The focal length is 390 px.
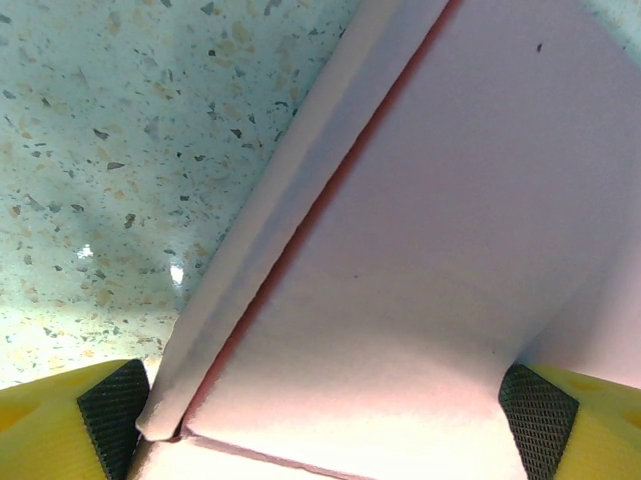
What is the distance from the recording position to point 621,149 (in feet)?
0.309

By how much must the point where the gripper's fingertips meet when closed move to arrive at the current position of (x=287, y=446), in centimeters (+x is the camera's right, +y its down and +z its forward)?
(-0.9, 1.6, 0.0)

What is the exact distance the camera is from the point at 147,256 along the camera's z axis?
10.4 cm

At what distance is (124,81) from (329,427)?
9.4 cm

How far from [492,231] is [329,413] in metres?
0.058

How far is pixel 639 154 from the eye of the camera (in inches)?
3.77

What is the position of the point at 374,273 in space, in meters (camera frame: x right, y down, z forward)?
(0.012, 0.007, 0.085)

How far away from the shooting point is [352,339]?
0.089 m

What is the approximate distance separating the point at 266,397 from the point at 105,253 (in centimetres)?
5.6

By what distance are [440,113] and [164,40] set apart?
0.061m

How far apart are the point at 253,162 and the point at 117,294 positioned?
5.3cm

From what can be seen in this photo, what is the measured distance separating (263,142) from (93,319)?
2.71 inches

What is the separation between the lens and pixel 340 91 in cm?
7.5

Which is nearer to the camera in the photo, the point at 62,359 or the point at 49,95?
the point at 49,95

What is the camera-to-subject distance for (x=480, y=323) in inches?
3.84

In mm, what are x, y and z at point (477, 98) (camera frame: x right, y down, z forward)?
(32, -29, 79)

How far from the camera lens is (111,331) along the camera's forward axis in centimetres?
11.1

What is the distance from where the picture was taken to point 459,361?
10.0 cm

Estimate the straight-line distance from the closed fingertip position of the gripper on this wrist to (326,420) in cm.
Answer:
1.0

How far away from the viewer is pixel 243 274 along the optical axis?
7.9 cm

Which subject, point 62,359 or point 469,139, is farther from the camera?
point 62,359

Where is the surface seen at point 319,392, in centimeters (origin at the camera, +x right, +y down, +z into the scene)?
(0.0, 3.6, 9.1)

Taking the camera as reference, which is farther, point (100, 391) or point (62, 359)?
point (62, 359)

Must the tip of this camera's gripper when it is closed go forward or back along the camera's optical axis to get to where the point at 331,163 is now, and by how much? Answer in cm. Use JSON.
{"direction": "back", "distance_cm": 1.8}

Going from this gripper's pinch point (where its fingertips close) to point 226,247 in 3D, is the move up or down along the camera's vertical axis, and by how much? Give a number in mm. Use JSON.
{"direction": "up", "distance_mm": 32}
